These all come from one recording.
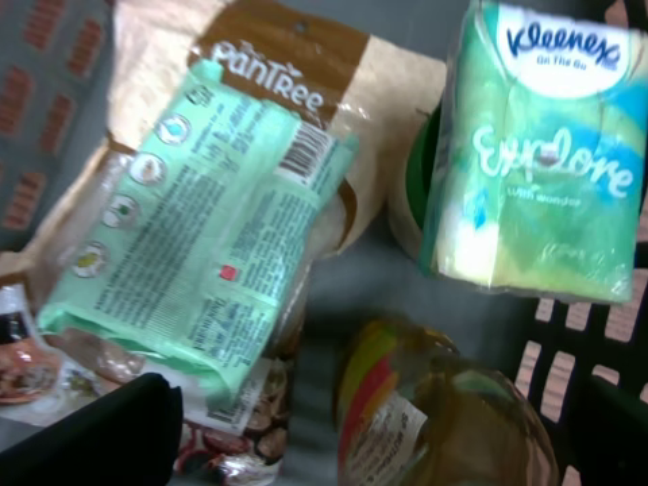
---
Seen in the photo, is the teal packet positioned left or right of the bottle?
Left
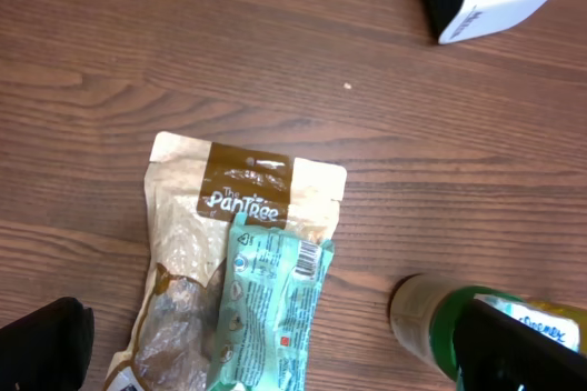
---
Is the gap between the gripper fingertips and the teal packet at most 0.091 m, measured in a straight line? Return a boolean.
False
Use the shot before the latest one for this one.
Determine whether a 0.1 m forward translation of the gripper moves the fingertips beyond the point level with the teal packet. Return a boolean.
True
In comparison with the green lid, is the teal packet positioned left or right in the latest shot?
Left
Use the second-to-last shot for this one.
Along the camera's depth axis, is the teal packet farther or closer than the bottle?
Farther
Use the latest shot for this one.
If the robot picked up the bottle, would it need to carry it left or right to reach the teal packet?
Left
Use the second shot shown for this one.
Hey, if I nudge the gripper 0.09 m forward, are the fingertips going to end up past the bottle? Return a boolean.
False
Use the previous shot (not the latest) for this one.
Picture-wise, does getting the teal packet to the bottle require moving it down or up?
Down
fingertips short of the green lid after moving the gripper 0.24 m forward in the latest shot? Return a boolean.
False
